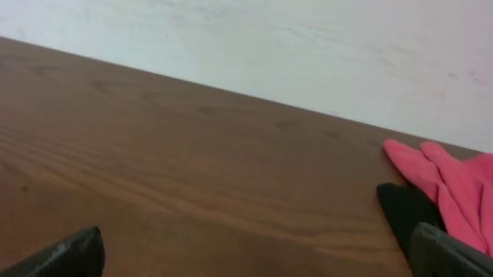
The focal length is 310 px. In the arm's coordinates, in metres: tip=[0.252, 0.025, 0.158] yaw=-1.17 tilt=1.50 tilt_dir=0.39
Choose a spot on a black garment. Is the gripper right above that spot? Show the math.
Black garment: pixel (408, 209)
Where the gripper would land: below the picture
Gap right in the picture ≈ 0.223 m
Gap up in the picture ≈ 0.236 m
Picture right, in the arm's axes = (cos(yaw), sin(yaw)) = (cos(-1.17), sin(-1.17)) = (0.390, -0.921)
Picture up, in the arm's axes = (-sin(yaw), cos(yaw)) = (0.921, 0.390)
Move = gap right · picture right + gap up · picture up = 0.223 · (0.390, -0.921) + 0.236 · (0.921, 0.390) = (0.304, -0.113) m
New position = tip + move = (0.252, 0.025) + (0.304, -0.113) = (0.556, -0.088) m
Length of the move = √(0.304² + (-0.113)²) = 0.324 m
Lined up (within 0.02 m)? 0.324 ≥ 0.02, so no
